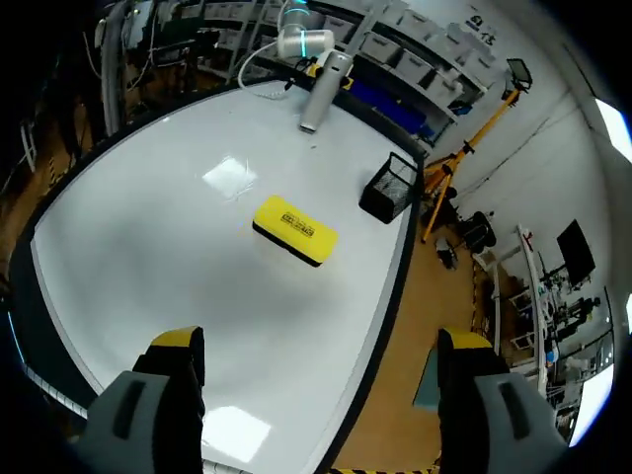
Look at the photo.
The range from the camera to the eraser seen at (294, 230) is 26.1cm.
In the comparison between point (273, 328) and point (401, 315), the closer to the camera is point (273, 328).
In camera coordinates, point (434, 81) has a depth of 116.2cm.
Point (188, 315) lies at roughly 18.3cm from the camera.
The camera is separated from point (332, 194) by 36.3cm.
